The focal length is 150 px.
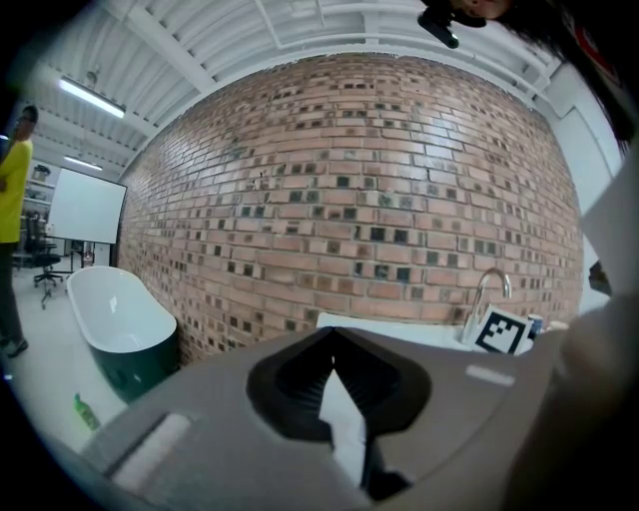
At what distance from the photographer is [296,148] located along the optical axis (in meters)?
0.547

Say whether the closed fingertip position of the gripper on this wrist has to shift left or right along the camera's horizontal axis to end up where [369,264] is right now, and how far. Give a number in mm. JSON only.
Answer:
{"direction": "right", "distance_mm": 133}

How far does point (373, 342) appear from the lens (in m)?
0.077

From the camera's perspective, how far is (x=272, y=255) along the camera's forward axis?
1.773 ft

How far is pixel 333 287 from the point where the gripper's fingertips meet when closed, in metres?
0.388

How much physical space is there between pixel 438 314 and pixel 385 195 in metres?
0.447

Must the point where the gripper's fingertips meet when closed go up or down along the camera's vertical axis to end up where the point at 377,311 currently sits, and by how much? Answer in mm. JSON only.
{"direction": "down", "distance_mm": 138}

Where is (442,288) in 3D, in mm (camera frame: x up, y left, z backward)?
(-118, -388, -421)

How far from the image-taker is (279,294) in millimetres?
528

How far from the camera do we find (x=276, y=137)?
57.2cm

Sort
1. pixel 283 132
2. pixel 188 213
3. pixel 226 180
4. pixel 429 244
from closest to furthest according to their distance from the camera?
1. pixel 429 244
2. pixel 283 132
3. pixel 226 180
4. pixel 188 213

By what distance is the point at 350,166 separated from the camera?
500mm

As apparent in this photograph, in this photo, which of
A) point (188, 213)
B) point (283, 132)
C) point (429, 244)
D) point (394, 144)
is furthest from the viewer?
point (188, 213)

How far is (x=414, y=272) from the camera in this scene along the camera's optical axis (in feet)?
1.456

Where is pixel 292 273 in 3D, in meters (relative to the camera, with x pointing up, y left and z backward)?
(-0.072, 0.121, -0.523)

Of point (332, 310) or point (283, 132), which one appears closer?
point (332, 310)

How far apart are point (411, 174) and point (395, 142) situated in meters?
0.152

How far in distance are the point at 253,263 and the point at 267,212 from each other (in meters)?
0.211

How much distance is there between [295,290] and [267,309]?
145 mm

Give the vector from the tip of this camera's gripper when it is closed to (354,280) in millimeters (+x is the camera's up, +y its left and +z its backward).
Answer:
(-36, -86, -371)

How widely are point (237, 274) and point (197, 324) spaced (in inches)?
17.11

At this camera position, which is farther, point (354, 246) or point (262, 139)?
point (262, 139)

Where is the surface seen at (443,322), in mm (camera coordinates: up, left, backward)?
(-238, -404, -412)

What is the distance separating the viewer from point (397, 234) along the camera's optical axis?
1.510 feet

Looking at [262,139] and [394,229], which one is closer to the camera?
[394,229]

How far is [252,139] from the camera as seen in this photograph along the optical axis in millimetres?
600

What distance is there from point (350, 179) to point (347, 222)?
15.9cm
